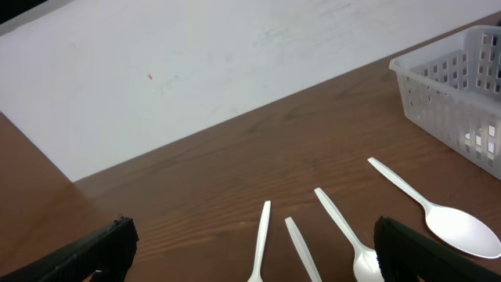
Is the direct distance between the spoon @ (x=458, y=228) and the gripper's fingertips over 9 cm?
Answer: Yes
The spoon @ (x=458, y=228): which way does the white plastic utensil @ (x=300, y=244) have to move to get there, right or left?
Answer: Right
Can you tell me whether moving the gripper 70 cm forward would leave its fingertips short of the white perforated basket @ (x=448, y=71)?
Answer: No
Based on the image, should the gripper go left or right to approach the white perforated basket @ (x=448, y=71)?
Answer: Right
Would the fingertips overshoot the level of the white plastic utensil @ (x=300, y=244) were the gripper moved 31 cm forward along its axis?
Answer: Yes
